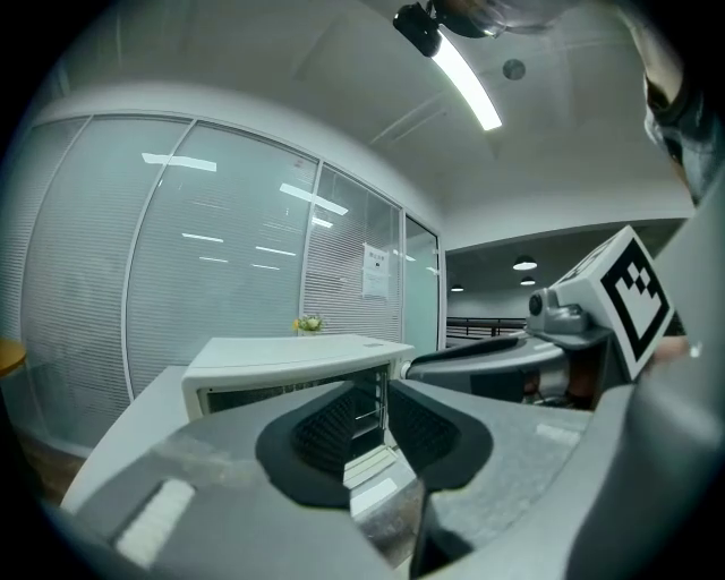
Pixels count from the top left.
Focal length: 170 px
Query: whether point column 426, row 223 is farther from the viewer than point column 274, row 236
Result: yep
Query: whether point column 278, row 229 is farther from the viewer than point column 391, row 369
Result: yep
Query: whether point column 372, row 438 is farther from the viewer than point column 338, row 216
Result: nope
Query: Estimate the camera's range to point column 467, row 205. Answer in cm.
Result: approximately 229 centimeters
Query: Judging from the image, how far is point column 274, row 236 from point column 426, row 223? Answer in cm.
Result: approximately 201 centimeters
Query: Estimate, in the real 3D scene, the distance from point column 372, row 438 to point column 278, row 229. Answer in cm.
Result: approximately 123 centimeters
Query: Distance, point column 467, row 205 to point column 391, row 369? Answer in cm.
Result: approximately 291 centimeters
